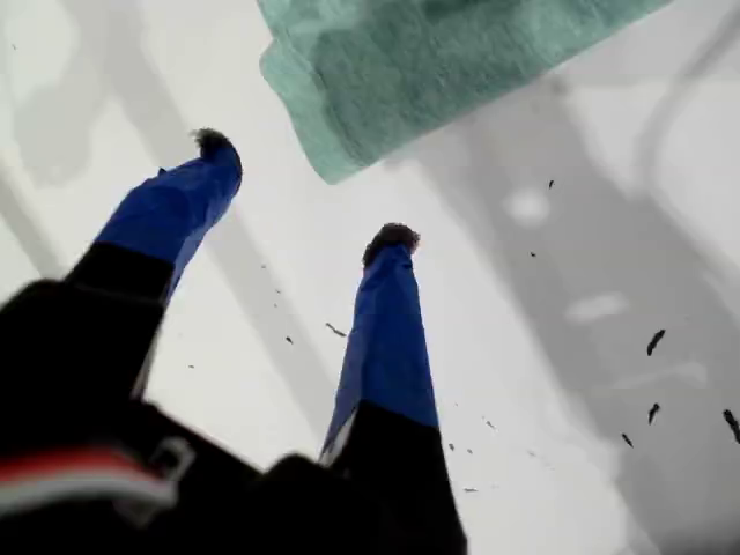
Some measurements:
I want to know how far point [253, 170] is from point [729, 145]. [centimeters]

Straight-line distance, point [253, 170] to point [729, 145]: 16.8 centimeters.

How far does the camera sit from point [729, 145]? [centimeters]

Point [729, 145] has a depth from the camera of 15.3 centimeters.

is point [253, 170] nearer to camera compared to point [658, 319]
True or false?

false

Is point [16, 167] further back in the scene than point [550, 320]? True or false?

true

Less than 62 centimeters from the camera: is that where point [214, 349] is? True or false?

true

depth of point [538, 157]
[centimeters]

The estimated depth of point [538, 157] from the camera is 17.9 centimeters.

